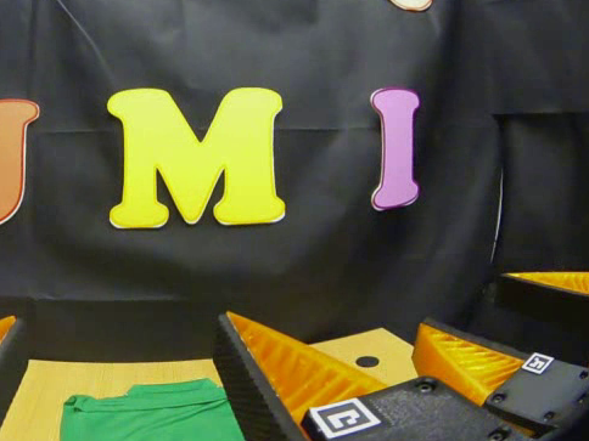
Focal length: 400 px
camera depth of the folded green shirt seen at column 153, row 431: 0.47 metres.
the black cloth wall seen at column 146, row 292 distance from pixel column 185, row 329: 0.12 metres.
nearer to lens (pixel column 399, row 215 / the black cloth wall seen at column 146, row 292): The black cloth wall seen at column 146, row 292.
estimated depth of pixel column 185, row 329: 0.70 metres.
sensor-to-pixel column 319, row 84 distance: 0.75 metres.
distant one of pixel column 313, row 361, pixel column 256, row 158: Pixel column 256, row 158.
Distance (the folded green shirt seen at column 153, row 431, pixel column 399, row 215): 0.65 metres.
